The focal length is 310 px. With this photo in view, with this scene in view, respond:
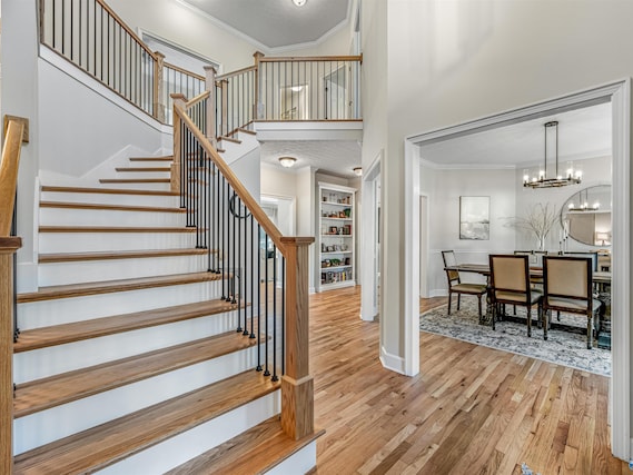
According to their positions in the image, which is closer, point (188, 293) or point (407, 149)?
point (188, 293)

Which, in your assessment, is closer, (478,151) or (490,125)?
(490,125)

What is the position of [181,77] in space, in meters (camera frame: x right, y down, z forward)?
(-2.35, -2.80, 5.43)

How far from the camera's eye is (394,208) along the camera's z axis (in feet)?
9.34

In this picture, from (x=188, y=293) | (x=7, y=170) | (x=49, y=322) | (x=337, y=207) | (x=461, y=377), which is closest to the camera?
(x=7, y=170)

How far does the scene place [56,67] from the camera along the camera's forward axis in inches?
119

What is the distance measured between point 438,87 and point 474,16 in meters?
0.51

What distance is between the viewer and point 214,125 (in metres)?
3.83

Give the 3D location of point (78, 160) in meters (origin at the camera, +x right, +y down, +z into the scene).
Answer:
(-2.54, -0.82, 3.32)

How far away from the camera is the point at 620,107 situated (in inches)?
66.4

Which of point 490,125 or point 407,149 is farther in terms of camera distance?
point 407,149

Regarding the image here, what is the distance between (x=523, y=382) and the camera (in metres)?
2.58

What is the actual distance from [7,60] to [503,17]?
302 centimetres

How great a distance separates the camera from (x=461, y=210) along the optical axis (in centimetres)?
636

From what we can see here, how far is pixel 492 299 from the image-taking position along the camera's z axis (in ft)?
13.0

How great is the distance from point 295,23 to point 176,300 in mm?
5924

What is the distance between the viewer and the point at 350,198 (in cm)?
728

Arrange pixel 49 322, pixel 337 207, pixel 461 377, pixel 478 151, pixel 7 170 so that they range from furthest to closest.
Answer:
pixel 337 207
pixel 478 151
pixel 461 377
pixel 49 322
pixel 7 170

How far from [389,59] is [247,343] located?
2.67 m

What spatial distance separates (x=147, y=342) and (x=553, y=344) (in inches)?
158

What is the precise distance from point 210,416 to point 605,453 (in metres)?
2.18

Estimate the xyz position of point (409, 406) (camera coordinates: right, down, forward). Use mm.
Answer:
(674, 1219, 2225)

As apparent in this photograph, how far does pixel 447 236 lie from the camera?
640 cm
